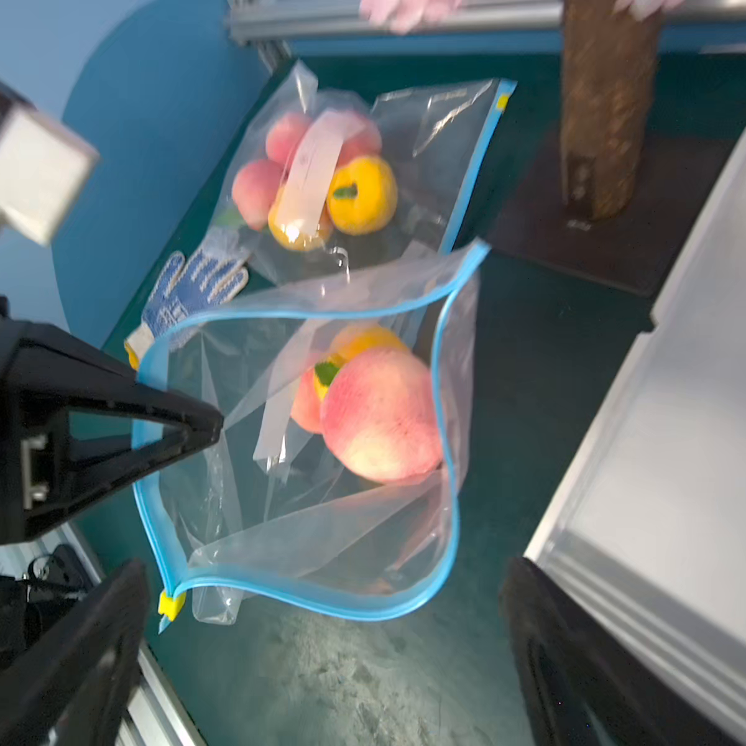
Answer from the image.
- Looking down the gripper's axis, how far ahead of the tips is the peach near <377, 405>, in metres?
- 0.151 metres
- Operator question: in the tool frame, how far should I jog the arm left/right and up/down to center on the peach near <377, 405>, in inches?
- Right 1.4 inches, down 2.0 inches
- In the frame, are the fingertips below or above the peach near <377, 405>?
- Below
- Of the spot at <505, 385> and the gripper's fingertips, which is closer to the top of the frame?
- The spot at <505, 385>
